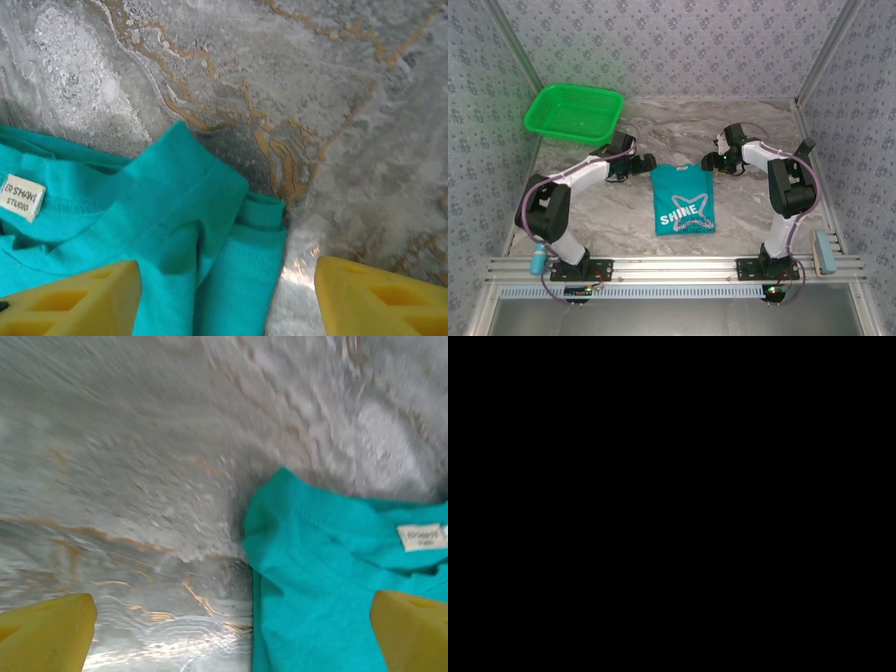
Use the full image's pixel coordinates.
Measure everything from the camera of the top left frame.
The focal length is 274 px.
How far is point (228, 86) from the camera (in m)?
0.10
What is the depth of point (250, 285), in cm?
10.5
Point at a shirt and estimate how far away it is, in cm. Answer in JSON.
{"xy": [176, 210], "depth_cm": 9.8}
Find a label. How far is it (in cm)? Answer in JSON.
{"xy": [21, 197], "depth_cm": 12.8}
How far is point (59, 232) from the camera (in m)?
0.12
